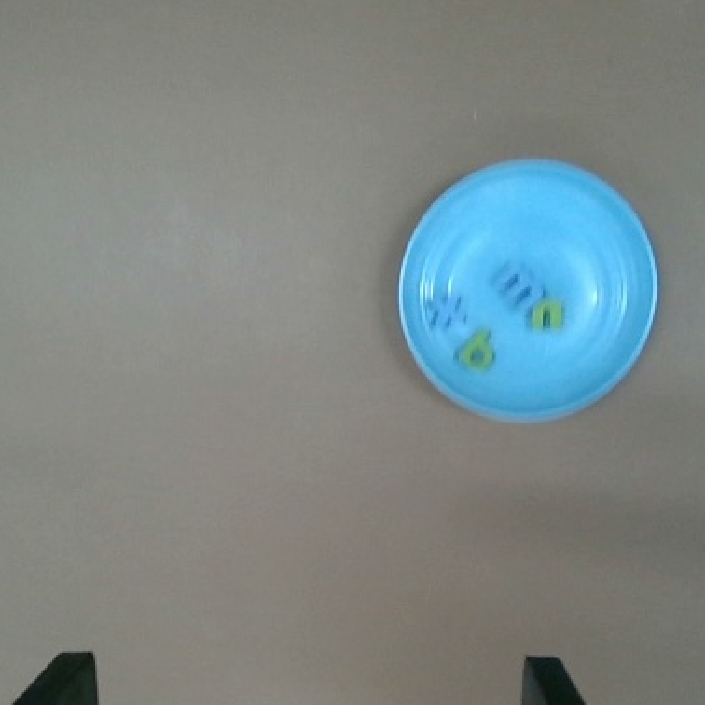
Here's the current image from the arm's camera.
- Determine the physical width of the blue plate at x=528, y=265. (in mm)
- Somewhere near 198 mm.
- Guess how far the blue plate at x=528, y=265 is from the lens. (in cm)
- About 58.2 cm.
